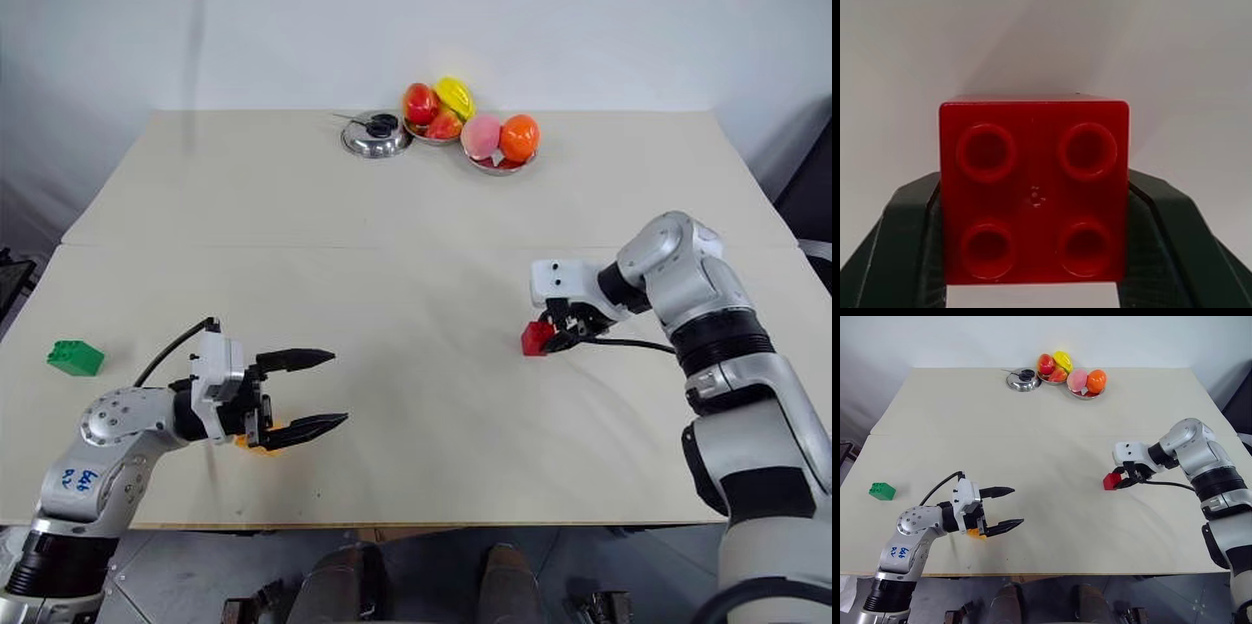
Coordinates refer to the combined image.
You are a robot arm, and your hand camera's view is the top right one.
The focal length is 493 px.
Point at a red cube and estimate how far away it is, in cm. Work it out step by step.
Position in the image: (1034, 192)
Opposite edges: (942, 193), (1127, 190)
Size in pixels = √((1127 - 942)² + (193 - 190)²) = 185 px
Actual size ≈ 3.1 cm
Distance = focal length · actual size / size in pixels = 493 · 3.1 / 185 = 8.3 cm
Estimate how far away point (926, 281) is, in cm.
6.6
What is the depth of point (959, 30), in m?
0.123
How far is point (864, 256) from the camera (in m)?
0.069
